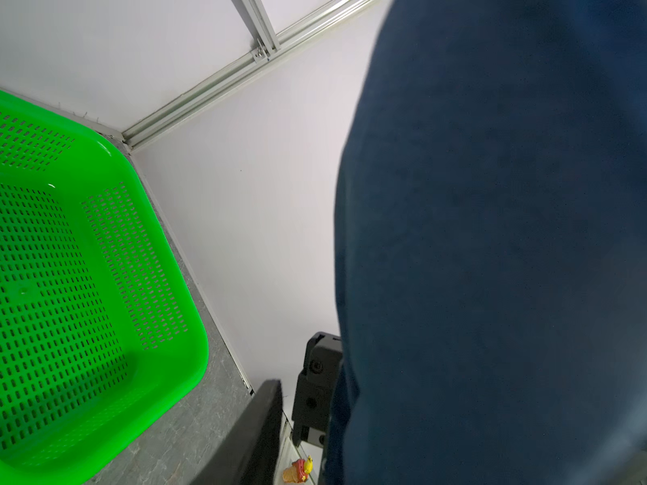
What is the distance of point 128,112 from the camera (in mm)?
625

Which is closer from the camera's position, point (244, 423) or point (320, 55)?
point (244, 423)

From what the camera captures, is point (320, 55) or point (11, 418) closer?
point (11, 418)

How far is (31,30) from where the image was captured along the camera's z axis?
38.8 cm

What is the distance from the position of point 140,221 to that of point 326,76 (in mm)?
498

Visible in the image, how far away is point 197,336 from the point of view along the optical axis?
42.2cm

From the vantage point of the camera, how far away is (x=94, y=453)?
0.247 meters

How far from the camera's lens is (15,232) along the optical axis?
34.6 centimetres

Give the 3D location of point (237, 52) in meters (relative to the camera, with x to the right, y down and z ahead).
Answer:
(-0.195, -0.405, 0.623)

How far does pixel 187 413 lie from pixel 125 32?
1.956ft

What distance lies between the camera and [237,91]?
0.660m

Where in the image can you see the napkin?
(529,251)

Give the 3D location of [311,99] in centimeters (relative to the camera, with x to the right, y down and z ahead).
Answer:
(-2.7, -32.3, 65.4)

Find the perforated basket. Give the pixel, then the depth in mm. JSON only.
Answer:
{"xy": [176, 269], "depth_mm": 432}

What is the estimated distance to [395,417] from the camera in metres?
0.053

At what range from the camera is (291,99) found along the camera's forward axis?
65.7 centimetres

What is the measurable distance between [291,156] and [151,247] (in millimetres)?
363

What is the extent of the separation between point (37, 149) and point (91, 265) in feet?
0.513

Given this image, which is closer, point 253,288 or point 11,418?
point 11,418
